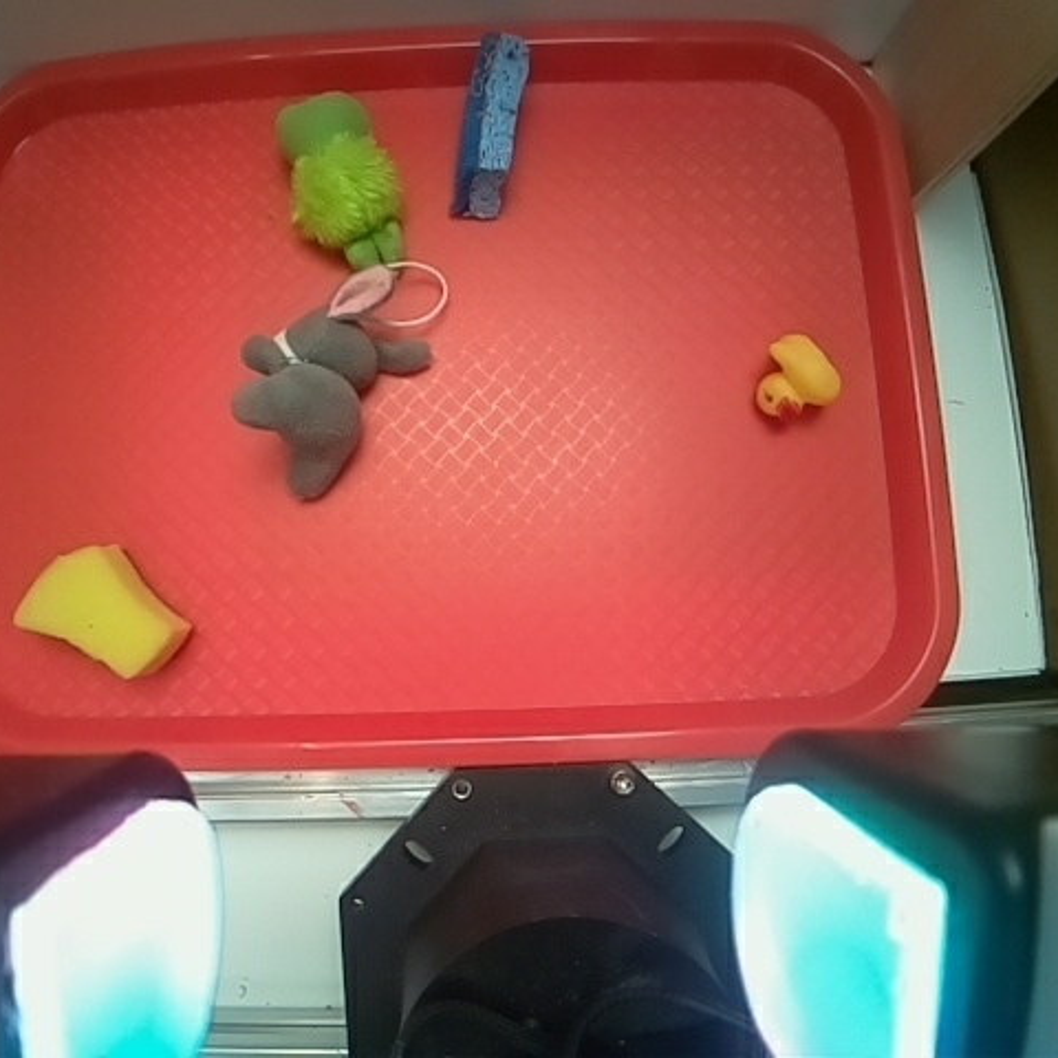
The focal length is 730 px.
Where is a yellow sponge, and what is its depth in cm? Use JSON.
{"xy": [102, 611], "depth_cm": 27.3}
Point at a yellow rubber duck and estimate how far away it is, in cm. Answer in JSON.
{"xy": [794, 375], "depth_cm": 28.8}
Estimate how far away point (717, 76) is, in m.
0.314
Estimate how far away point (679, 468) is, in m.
0.298
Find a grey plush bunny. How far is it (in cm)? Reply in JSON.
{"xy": [309, 395], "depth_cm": 26.5}
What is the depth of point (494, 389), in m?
0.303
